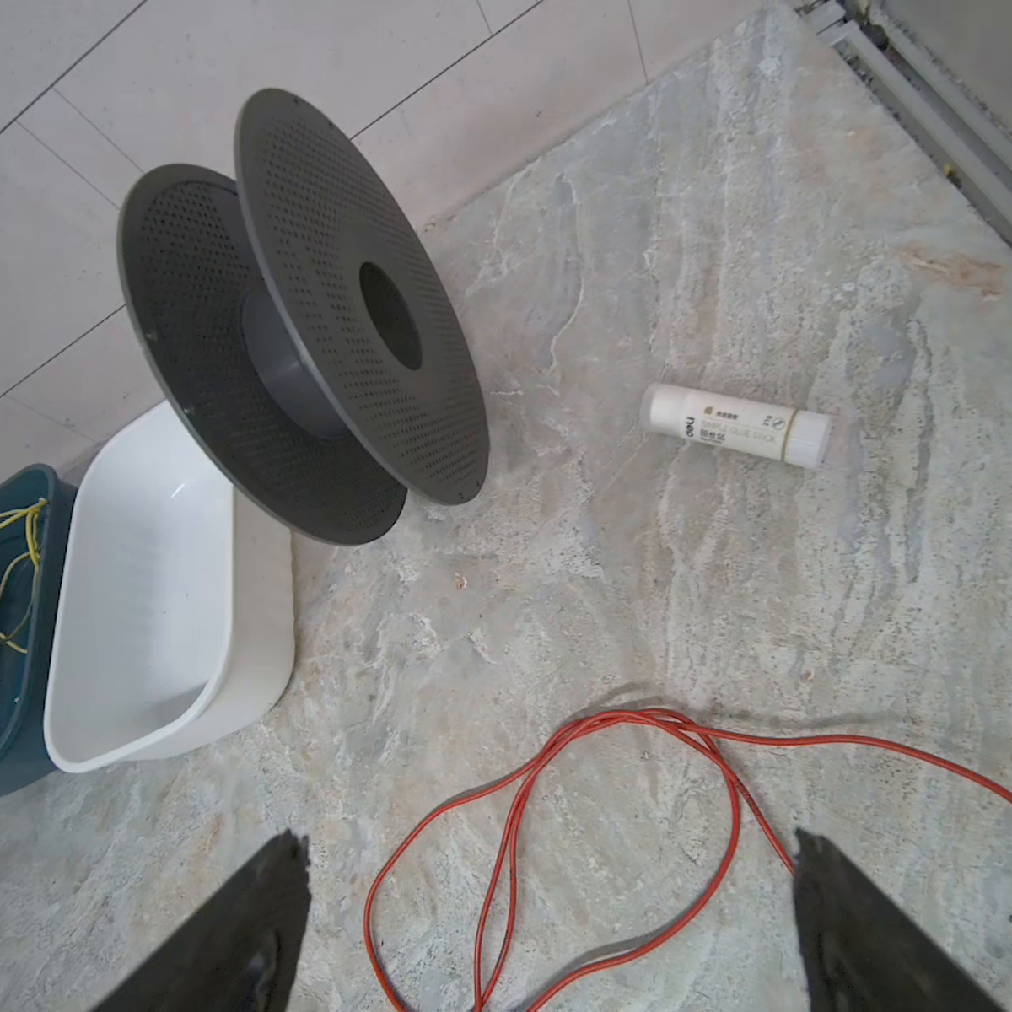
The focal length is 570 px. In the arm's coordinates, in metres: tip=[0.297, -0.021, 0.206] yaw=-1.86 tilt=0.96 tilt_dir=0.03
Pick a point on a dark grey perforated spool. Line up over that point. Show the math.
Dark grey perforated spool: pixel (347, 268)
Where the gripper would land: (710, 835)
Error right in the image ≈ -0.105 m
Error up in the image ≈ 0.210 m
Image right, in the arm's axes = (cos(yaw), sin(yaw)) = (cos(-1.86), sin(-1.86)) = (-0.285, -0.958)
Image up, in the arm's axes = (-sin(yaw), cos(yaw)) = (0.958, -0.285)
Move = error right × image right + error up × image up = -0.105 × (-0.285, -0.958) + 0.210 × (0.958, -0.285) = (0.231, 0.041) m
New position = tip + move = (0.297, -0.021) + (0.231, 0.041) = (0.528, 0.020) m
Distance to move = √(0.231² + 0.041²) = 0.235 m
Lined up to begin with (within 0.02 m)? 0.235 ≥ 0.02, so no
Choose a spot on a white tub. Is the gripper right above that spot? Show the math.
White tub: pixel (173, 641)
Where the gripper would land: (710, 835)
Error right in the image ≈ -0.389 m
Error up in the image ≈ 0.126 m
Image right, in the arm's axes = (cos(yaw), sin(yaw)) = (cos(-1.86), sin(-1.86)) = (-0.285, -0.958)
Image up, in the arm's axes = (-sin(yaw), cos(yaw)) = (0.958, -0.285)
Move = error right × image right + error up × image up = -0.389 × (-0.285, -0.958) + 0.126 × (0.958, -0.285) = (0.232, 0.337) m
New position = tip + move = (0.297, -0.021) + (0.232, 0.337) = (0.529, 0.316) m
Distance to move = √(0.232² + 0.337²) = 0.409 m
Lined up (within 0.02 m)? 0.409 ≥ 0.02, so no
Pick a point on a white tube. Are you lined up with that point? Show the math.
White tube: pixel (769, 430)
Where the gripper would land: (710, 835)
Error right in the image ≈ 0.054 m
Error up in the image ≈ 0.170 m
Image right, in the arm's axes = (cos(yaw), sin(yaw)) = (cos(-1.86), sin(-1.86)) = (-0.285, -0.958)
Image up, in the arm's axes = (-sin(yaw), cos(yaw)) = (0.958, -0.285)
Move = error right × image right + error up × image up = 0.054 × (-0.285, -0.958) + 0.170 × (0.958, -0.285) = (0.147, -0.100) m
New position = tip + move = (0.297, -0.021) + (0.147, -0.100) = (0.444, -0.121) m
Distance to move = √(0.147² + (-0.100)²) = 0.178 m
Lined up (within 0.02 m)? 0.178 ≥ 0.02, so no
